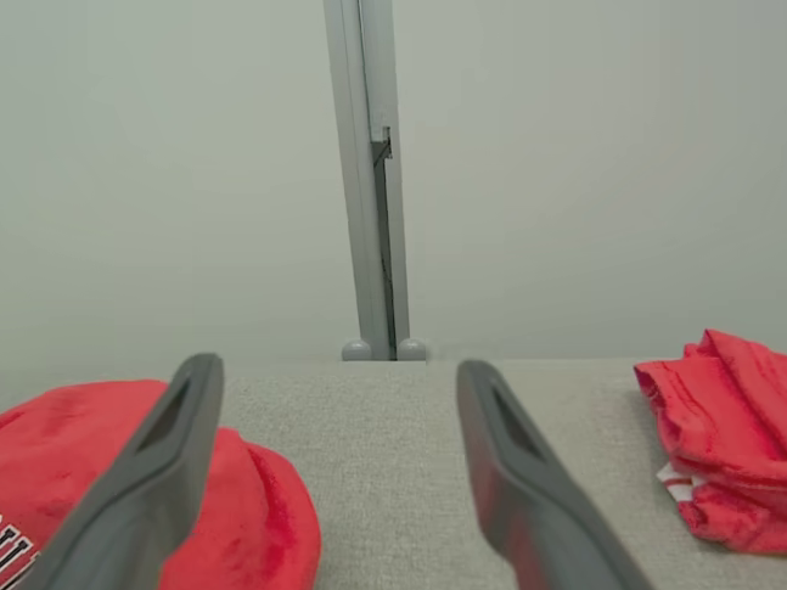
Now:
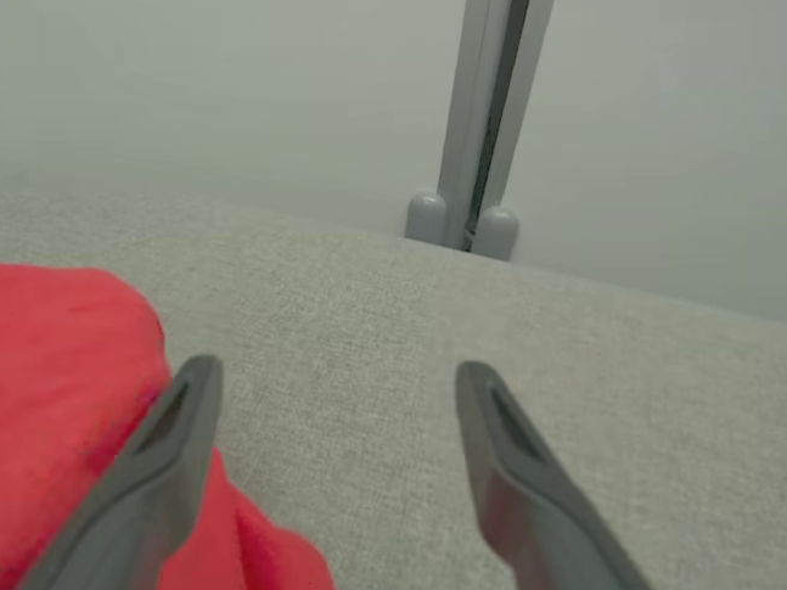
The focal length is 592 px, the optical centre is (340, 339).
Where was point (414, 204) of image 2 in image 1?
[345, 351]
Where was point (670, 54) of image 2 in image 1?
[489, 214]
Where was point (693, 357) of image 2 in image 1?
[518, 381]
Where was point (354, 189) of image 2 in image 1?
[298, 350]
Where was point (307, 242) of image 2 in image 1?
[265, 372]
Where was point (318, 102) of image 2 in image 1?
[259, 293]
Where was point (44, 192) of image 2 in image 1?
[79, 378]
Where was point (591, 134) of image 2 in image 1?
[456, 275]
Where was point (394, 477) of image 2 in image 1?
[337, 468]
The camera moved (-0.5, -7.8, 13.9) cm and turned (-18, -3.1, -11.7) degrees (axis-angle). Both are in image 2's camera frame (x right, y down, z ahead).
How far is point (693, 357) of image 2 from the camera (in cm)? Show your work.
In image 1: (518, 381)
Lens distortion: small
Corrected for the turn = (518, 381) rotated by (18, 3.1, 11.7) degrees = (564, 233)
Disparity in x = 564 - 693 = -129 px
Pixels from centre = 564 - 340 = 224 px
Depth = (focal length · move right - pixels from centre · move ahead) / disparity = (592 · (-0.5) - 224 · 13.9) / (-129) = (-296 - 3113.6) / (-129) = -3409.6 / (-129) = 26.4 cm
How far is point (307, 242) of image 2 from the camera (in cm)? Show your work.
In image 1: (265, 372)
Lens distortion: small
Corrected for the turn = (265, 372) rotated by (18, 3.1, 11.7) degrees = (309, 171)
Disparity in y = 171 - 242 = -71 px
Pixels from centre = 171 - 339 = -168 px
Depth = (focal length · move down - pixels from centre · move ahead) / disparity = (592 · (-7.8) - (-168) · 13.9) / (-71) = (-4617.6 - (-2335.2)) / (-71) = -2282.4 / (-71) = 32.1 cm
